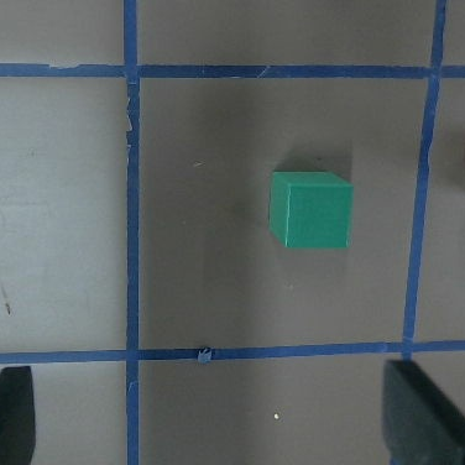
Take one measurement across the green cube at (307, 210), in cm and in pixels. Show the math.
Physical size: about 6.1 cm
Opposite edges: (270, 210), (350, 210)
Size in the image = 350 - 270 = 80 px
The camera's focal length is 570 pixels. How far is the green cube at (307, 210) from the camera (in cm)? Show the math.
Distance = focal length * physical size / size in the image = 570 * 6.1 / 80 = 43.5 cm
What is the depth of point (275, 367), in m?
0.496
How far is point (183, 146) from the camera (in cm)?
45.3
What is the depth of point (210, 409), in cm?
49.9
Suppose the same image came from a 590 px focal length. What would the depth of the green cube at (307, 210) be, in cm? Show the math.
Distance = focal length * physical size / size in the image = 590 * 6.1 / 80 = 45.0 cm
